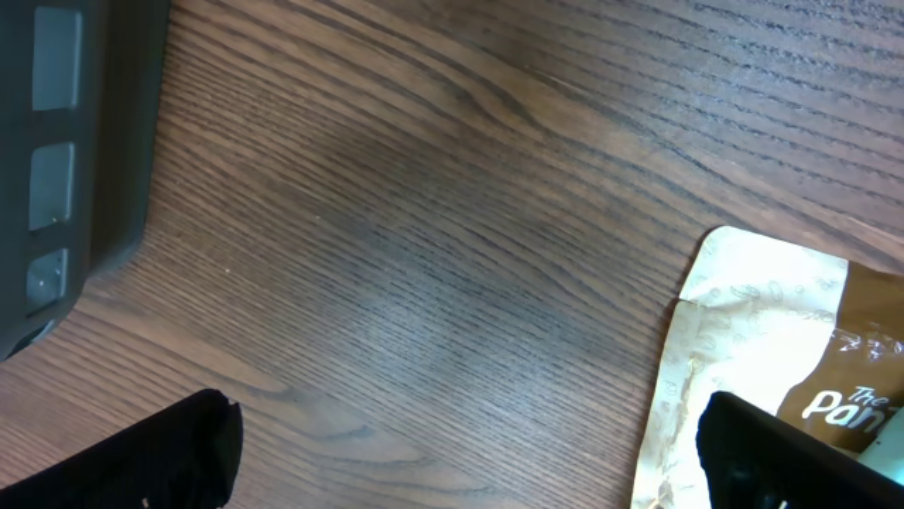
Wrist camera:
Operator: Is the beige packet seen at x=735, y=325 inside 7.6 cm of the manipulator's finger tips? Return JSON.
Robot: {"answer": false}
